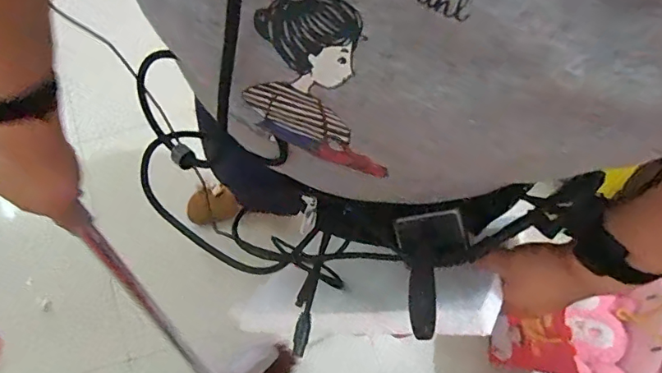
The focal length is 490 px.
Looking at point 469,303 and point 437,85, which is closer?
point 437,85

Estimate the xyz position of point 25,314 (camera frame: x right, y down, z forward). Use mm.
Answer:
(-791, 330, 1154)

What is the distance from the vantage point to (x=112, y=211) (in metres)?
1.08

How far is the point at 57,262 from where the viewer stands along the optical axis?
118.4 centimetres

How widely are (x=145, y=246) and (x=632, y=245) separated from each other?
959 millimetres

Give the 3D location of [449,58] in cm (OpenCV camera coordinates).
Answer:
(4.3, -4.7, 19.3)

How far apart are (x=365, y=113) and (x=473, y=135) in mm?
46

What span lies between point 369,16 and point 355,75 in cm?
2.5

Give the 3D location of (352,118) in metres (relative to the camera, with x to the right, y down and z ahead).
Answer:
(0.009, -0.031, 0.230)

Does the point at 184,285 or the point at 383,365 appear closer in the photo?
the point at 184,285

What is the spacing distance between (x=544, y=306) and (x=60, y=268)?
113.8cm

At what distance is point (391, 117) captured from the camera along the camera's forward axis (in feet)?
0.73

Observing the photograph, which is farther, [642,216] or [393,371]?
[393,371]

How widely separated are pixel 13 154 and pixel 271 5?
33.8 cm

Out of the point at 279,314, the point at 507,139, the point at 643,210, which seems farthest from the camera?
the point at 279,314

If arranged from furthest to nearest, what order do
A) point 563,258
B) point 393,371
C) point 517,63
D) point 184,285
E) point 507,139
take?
1. point 393,371
2. point 184,285
3. point 563,258
4. point 507,139
5. point 517,63

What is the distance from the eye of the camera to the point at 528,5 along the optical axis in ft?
0.58

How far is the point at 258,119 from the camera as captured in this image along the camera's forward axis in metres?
0.27

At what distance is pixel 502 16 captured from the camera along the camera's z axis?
179 millimetres

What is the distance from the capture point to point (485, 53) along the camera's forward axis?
18.8 cm

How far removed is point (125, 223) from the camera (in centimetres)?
109.1

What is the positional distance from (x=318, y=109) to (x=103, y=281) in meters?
1.18

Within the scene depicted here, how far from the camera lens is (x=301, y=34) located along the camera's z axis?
20.5 cm
